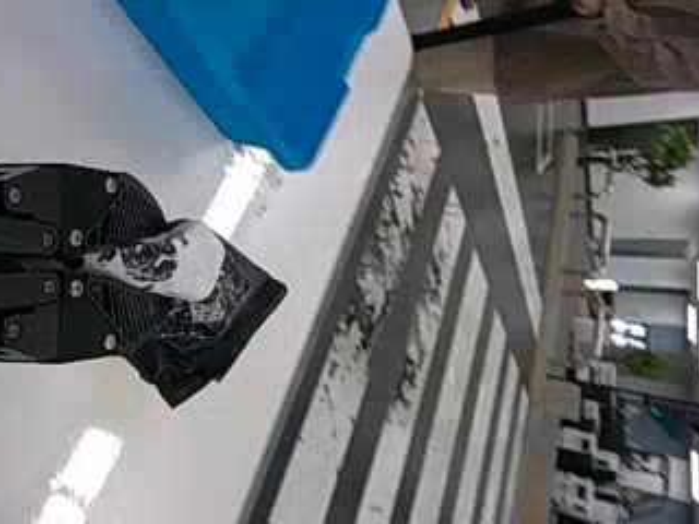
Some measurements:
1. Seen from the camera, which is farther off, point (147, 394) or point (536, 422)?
Of point (147, 394) and point (536, 422), the more distant from the viewpoint is point (536, 422).
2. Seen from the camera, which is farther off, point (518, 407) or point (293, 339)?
Of point (518, 407) and point (293, 339), the more distant from the viewpoint is point (518, 407).
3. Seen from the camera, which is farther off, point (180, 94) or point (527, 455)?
Of point (180, 94) and point (527, 455), the more distant from the viewpoint is point (527, 455).
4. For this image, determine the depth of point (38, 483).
Point (38, 483) lies at roughly 27.8 cm from the camera.
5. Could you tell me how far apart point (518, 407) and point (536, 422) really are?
The segment joining point (518, 407) and point (536, 422) has a length of 116.9 cm.
